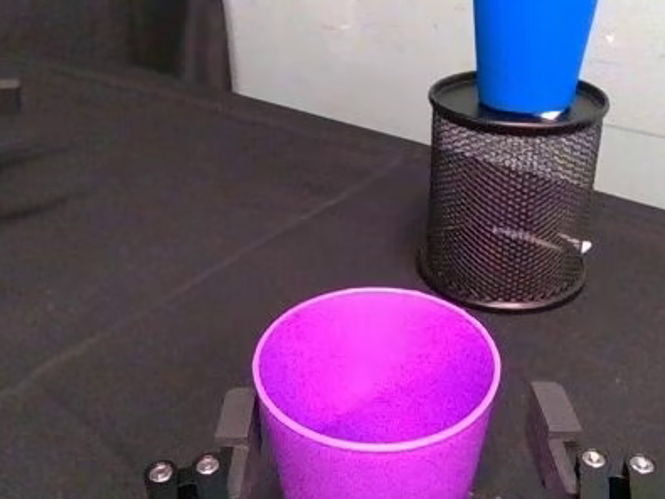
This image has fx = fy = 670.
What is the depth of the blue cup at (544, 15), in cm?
27.9
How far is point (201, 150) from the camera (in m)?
0.521
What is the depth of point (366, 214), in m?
0.423
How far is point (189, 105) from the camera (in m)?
0.625
